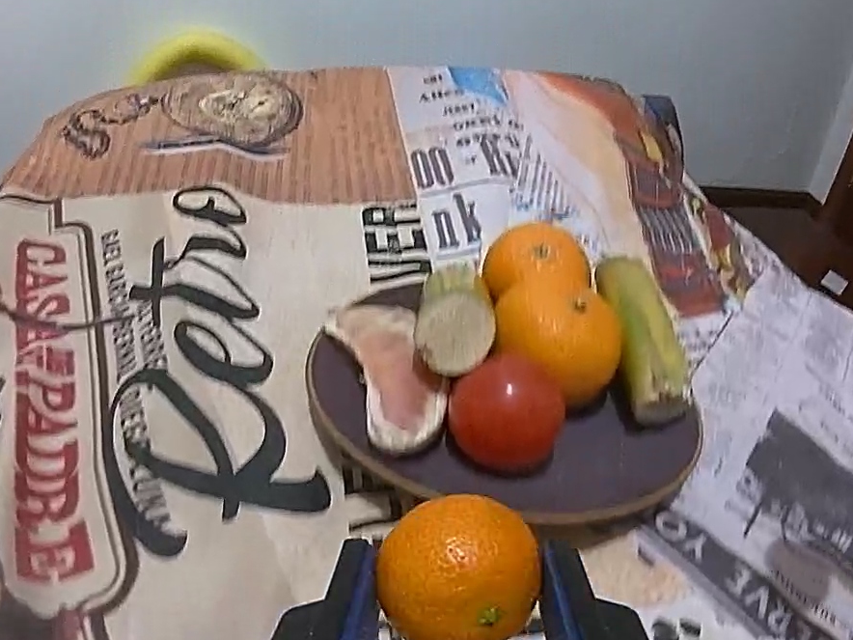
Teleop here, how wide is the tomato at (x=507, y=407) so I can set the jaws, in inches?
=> around 1.8 in
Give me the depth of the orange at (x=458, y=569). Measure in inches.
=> around 4.1 in
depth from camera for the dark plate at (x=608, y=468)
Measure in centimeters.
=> around 25.9 cm
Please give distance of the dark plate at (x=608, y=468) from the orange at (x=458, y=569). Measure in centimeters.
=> around 16.8 cm
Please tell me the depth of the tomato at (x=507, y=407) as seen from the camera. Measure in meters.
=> around 0.231 m
